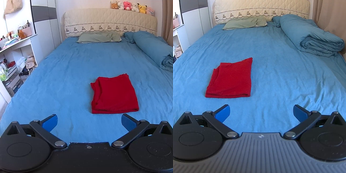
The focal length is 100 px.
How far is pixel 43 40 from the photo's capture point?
1189 mm

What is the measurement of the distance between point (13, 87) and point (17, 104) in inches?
29.71

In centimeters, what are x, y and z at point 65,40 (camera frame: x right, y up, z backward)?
(-35.6, 77.3, -150.2)

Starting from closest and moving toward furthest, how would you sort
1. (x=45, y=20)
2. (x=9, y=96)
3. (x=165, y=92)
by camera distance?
1. (x=165, y=92)
2. (x=9, y=96)
3. (x=45, y=20)

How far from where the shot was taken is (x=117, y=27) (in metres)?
1.495

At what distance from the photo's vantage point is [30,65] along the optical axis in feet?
3.634

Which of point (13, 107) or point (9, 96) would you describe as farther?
point (9, 96)

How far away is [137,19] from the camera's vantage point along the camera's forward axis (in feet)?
4.361

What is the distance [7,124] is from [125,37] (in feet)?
5.988

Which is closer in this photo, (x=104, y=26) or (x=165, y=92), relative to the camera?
(x=165, y=92)

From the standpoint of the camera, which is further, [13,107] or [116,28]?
[116,28]

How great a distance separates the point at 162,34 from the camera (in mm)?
1125

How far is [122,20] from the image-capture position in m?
1.413

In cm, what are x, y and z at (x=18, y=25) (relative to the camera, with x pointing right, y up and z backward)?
(-83.8, 77.5, -83.2)

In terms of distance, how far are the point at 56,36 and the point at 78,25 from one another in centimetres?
44.0

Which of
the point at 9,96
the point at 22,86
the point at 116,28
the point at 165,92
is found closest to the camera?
the point at 165,92

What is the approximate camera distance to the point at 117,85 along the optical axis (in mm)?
555

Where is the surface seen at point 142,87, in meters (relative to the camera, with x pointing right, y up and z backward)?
(0.340, -0.002, -0.531)

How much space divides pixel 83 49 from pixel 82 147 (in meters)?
1.178

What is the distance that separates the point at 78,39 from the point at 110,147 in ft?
5.524

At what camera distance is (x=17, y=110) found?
0.464 metres

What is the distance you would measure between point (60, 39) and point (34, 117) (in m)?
1.793

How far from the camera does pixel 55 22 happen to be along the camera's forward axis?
4.917 feet
